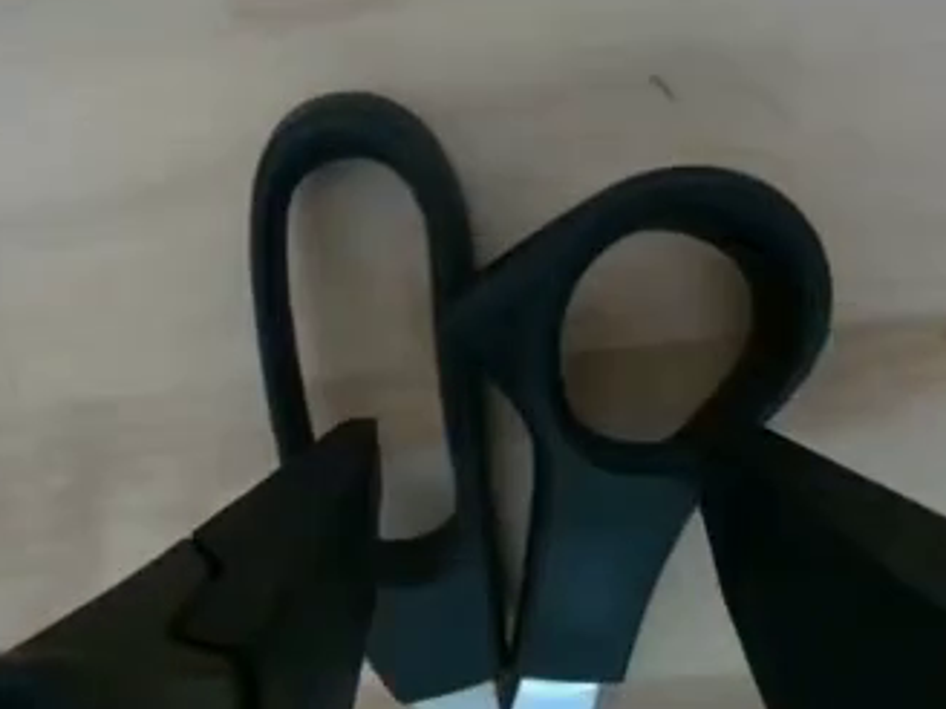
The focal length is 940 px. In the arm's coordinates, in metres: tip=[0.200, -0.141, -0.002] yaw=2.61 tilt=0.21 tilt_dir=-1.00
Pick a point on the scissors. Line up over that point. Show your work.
Scissors: at (598, 569)
Going straight down, the gripper lands at: (540, 420)
Gap right in the image ≈ 0.008 m
Gap up in the image ≈ -0.020 m
Image right, in the arm's axes = (cos(yaw), sin(yaw)) = (cos(2.61), sin(2.61)) = (-0.862, 0.507)
Image up, in the arm's axes = (-sin(yaw), cos(yaw)) = (-0.507, -0.862)
Move = gap right × image right + gap up × image up = 0.008 × (-0.862, 0.507) + (-0.020) × (-0.507, -0.862) = (0.003, 0.021) m
New position = tip + move = (0.200, -0.141) + (0.003, 0.021) = (0.203, -0.120) m
Length of the move = √(0.003² + 0.021²) = 0.021 m
Lined up to begin with (within 0.02 m)? 0.021 ≥ 0.02, so no
